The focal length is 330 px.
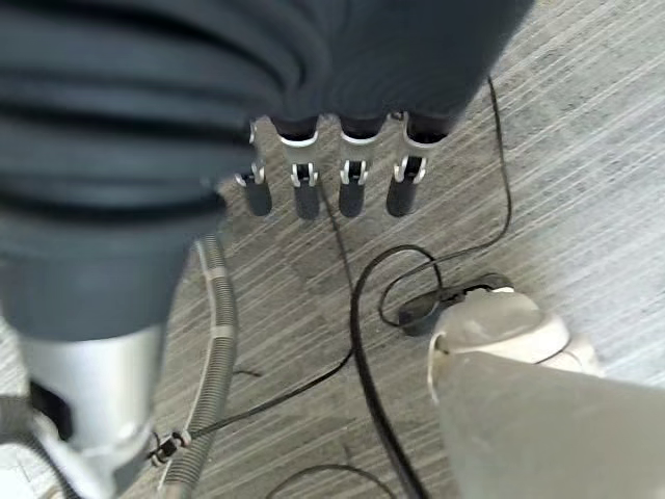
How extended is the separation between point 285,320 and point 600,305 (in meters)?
0.517

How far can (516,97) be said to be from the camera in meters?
0.509

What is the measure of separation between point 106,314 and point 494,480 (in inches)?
7.98

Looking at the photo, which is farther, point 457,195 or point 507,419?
point 457,195

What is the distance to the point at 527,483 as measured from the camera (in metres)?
0.151

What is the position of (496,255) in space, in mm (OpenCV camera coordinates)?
(293, -17, 537)

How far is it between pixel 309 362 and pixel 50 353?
1.895 feet

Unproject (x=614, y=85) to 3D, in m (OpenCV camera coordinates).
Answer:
(0.442, -0.267, 0.480)

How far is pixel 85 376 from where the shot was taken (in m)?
0.075

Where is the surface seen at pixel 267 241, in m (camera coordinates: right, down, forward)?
(-0.093, -0.045, 0.618)

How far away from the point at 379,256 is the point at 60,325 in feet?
1.763

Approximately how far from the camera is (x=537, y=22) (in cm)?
49.2

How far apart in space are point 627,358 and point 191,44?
0.707 metres

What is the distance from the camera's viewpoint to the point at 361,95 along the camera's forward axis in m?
0.074

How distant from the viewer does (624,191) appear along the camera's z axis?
1.610 ft

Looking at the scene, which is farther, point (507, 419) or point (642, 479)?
point (507, 419)

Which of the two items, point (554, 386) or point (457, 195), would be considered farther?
point (457, 195)

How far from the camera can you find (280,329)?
0.627 metres

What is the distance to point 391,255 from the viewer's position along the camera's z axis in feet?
1.881

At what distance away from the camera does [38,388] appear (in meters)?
0.076

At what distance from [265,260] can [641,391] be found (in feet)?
1.759

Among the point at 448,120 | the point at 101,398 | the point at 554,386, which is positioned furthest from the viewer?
the point at 554,386

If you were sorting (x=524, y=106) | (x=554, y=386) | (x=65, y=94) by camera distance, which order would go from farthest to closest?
(x=524, y=106), (x=554, y=386), (x=65, y=94)
